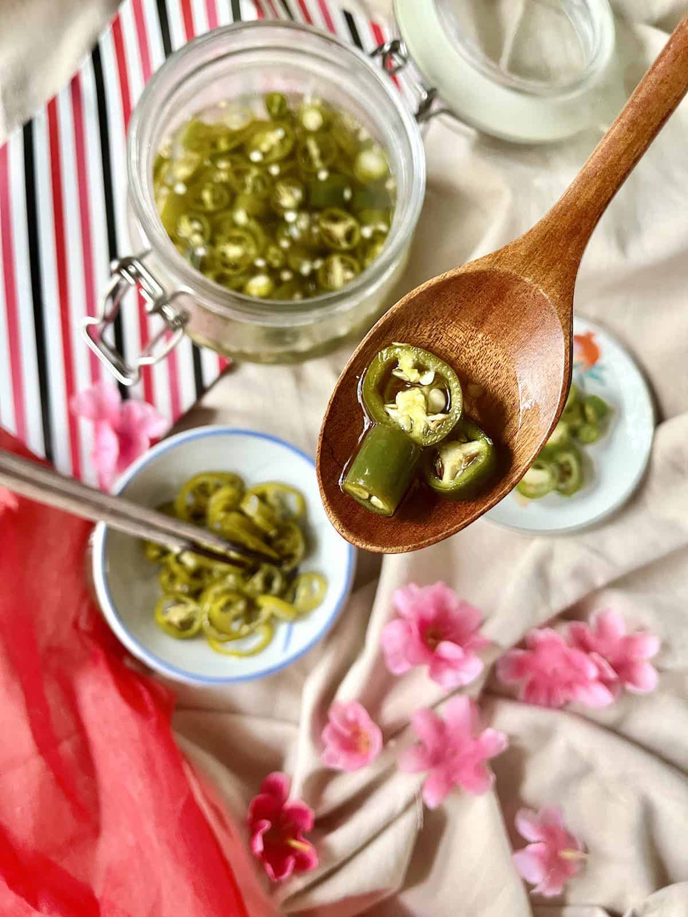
(1) distance camera the surface at (x=305, y=438)
(A) 37 cm (B) 26 cm (C) 74 cm (D) 53 cm
Solution: D
(2) how far is it the white plate with blue rim at (x=140, y=575) to the surface at (x=305, y=438)
(A) 15 cm (B) 8 cm
Solution: B
(3) Based on this photo, what's the distance between the small floral plate at (x=601, y=457) and the glass jar at (x=187, y=285)?
(A) 10 cm (B) 18 cm (C) 6 cm
Solution: B
(4) The small floral plate at (x=601, y=457): less than 40 cm from camera?
(A) No (B) Yes
Solution: A
(5) depth from camera for the metal clasp on jar at (x=154, y=306)
(A) 10 cm (B) 21 cm (C) 47 cm
Solution: C
(6) Tell me how far it is between the metal clasp on jar at (x=154, y=306) and the surface at (x=349, y=721).
(A) 38 cm (B) 18 cm (C) 79 cm
Solution: B
(7) In the actual world, the surface at (x=118, y=479) is how far from the surface at (x=563, y=93)?
(A) 71 cm (B) 127 cm (C) 22 cm (D) 40 cm
Solution: C
(8) How far is the glass jar at (x=187, y=285) from me, looking through this camera?
(A) 95 cm (B) 46 cm (C) 199 cm
Solution: B
